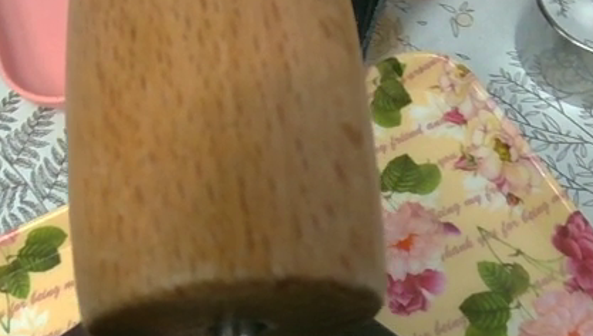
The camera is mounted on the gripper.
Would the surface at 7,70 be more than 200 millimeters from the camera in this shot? yes
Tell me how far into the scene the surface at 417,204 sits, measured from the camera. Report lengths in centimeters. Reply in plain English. Measured from the camera, the surface at 417,204 is 25.0 centimeters away.
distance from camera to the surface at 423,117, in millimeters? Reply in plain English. The surface at 423,117 appears at a camera distance of 268 millimeters.
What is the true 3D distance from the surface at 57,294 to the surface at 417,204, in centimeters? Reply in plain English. The distance from the surface at 57,294 to the surface at 417,204 is 14.7 centimeters.
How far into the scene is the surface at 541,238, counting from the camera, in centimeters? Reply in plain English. The depth of the surface at 541,238 is 24.6 centimeters.
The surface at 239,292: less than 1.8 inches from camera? no
